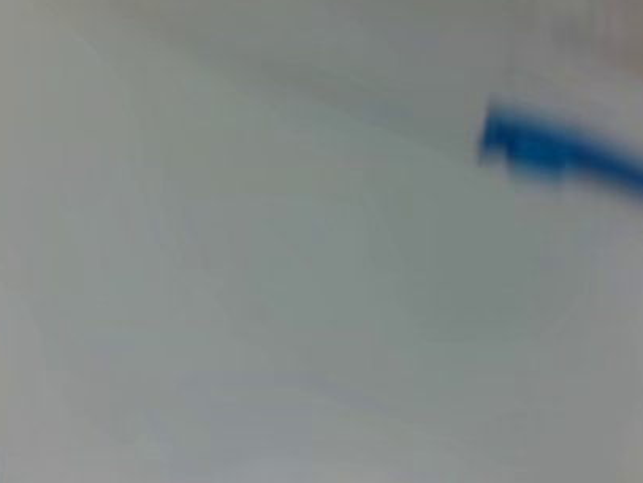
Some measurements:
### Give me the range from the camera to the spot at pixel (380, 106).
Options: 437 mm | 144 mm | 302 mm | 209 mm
302 mm

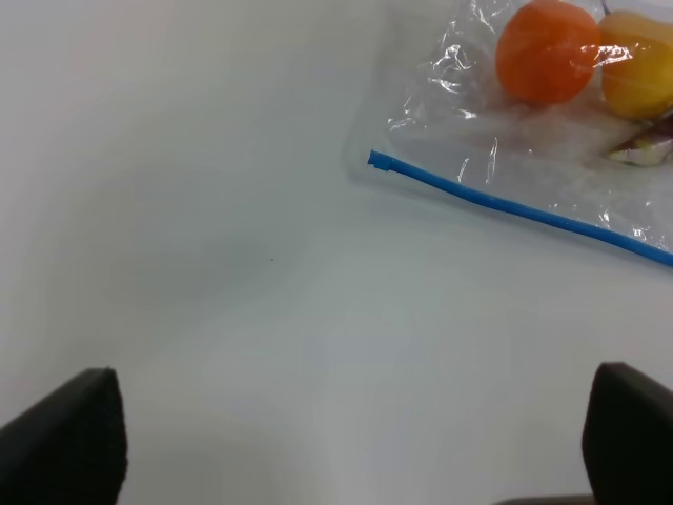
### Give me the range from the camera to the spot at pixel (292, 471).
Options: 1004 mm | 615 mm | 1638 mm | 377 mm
377 mm

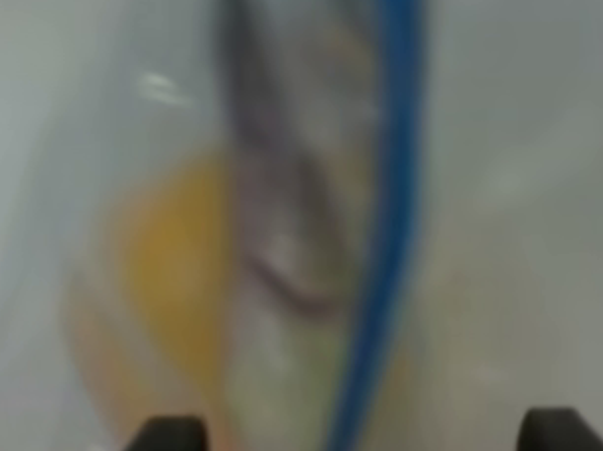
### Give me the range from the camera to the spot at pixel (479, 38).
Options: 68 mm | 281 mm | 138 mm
281 mm

